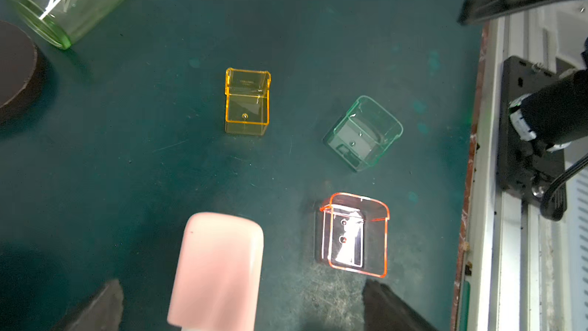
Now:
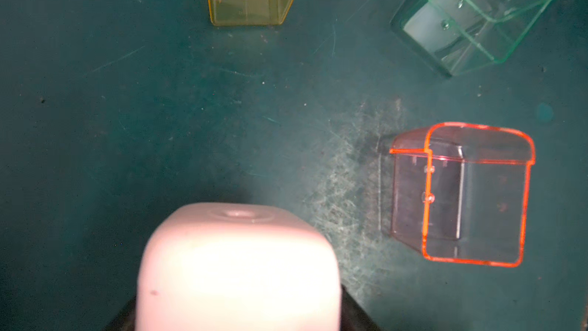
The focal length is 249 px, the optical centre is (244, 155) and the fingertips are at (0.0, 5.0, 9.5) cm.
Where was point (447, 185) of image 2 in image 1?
[354, 234]
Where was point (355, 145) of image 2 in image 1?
[300, 204]
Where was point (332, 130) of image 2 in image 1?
[288, 194]
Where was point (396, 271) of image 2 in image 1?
[324, 285]
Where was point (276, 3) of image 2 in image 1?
[259, 125]
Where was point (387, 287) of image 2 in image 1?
[318, 295]
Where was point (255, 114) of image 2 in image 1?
[245, 181]
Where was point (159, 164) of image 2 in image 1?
[188, 203]
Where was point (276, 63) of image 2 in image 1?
[258, 155]
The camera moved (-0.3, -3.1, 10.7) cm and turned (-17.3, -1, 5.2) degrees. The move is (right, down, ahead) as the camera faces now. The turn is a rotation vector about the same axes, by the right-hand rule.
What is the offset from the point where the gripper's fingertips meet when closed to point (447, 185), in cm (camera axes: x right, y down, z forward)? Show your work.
In image 1: (354, 234)
Lens distortion: small
Corrected for the turn = (354, 234) rotated by (17.3, 1, -5.2) degrees = (358, 147)
Shift in x = 358 - 447 = -89 px
Pixels from centre = 358 - 244 = 114 px
Depth = (focal length * move right - pixels from centre * move ahead) / shift = (249 * (-0.3) - 114 * 10.7) / (-89) = (-74.7 - 1219.8) / (-89) = -1294.5 / (-89) = 14.5 cm
Right of the camera = (x - centre x) * depth / focal length = (447 - 244) * 14.5 / 249 = 11.8 cm
Down from the camera = (y - centre y) * depth / focal length = (185 - 155) * 14.5 / 249 = 1.7 cm
Offset = (right, down, depth) - fingertips = (11.8, 1.7, 14.5) - (0.0, 5.0, 9.5) = (11.8, -3.3, 5.0) cm
Between the fingers? no
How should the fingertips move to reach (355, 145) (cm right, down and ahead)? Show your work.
In image 1: (300, 204)
Lens distortion: small
Corrected for the turn = (300, 204) rotated by (17.3, 1, -5.2) degrees = (305, 123)
Shift in x = 305 - 355 = -50 px
Pixels from centre = 305 - 244 = 61 px
Depth = (focal length * move right - pixels from centre * move ahead) / shift = (249 * (-0.3) - 61 * 10.7) / (-50) = (-74.7 - 652.7) / (-50) = -727.4 / (-50) = 14.5 cm
Right of the camera = (x - centre x) * depth / focal length = (355 - 244) * 14.5 / 249 = 6.5 cm
Down from the camera = (y - centre y) * depth / focal length = (145 - 155) * 14.5 / 249 = -0.6 cm
Offset = (right, down, depth) - fingertips = (6.5, -0.6, 14.5) - (0.0, 5.0, 9.5) = (6.5, -5.6, 5.0) cm
Between the fingers? no
